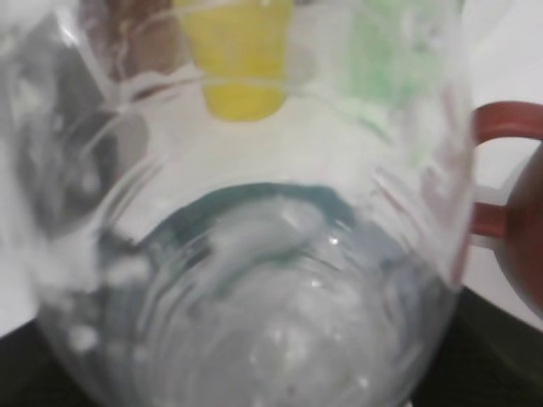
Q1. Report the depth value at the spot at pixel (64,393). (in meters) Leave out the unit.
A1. 0.071

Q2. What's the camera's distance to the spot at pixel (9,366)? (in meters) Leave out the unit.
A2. 0.066

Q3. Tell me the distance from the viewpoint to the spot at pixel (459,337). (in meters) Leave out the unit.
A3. 0.077

